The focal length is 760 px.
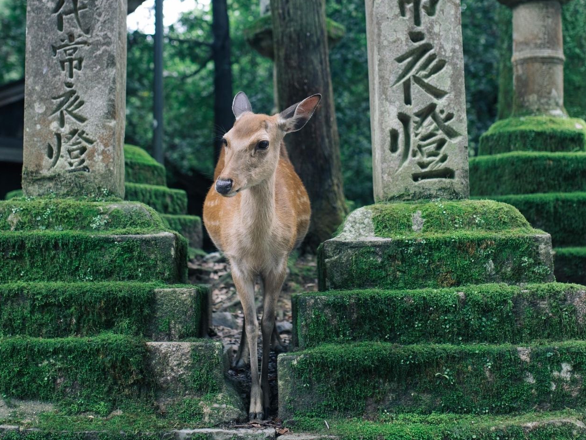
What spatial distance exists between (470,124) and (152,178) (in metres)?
7.71

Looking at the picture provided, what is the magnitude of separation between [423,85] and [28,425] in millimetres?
3165

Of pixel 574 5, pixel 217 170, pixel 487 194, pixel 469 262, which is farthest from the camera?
pixel 574 5

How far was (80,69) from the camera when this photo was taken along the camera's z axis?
16.5 ft

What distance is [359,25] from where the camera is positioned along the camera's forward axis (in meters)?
13.9

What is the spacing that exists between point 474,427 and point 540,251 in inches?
49.3

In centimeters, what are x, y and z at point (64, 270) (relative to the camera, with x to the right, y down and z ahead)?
(-137, 30, 450)

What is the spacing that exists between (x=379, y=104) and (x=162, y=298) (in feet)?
6.33

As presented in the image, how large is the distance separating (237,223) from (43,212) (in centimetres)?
124

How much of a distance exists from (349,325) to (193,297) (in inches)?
35.7

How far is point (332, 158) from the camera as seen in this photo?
8589 mm

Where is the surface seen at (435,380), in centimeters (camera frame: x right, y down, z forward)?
(76, 87, 416)

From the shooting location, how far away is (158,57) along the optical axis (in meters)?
10.4

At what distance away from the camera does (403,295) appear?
438 centimetres

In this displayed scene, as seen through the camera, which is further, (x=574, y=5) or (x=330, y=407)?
(x=574, y=5)

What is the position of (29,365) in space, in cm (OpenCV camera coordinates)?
(-143, 79, 408)

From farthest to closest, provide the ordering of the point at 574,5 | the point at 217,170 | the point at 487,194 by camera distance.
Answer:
the point at 574,5, the point at 487,194, the point at 217,170

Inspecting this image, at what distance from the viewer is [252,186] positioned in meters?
4.42

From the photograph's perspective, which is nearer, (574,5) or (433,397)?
(433,397)

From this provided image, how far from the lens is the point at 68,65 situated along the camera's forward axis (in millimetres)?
5032

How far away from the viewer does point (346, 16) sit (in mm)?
13852

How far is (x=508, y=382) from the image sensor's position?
165 inches
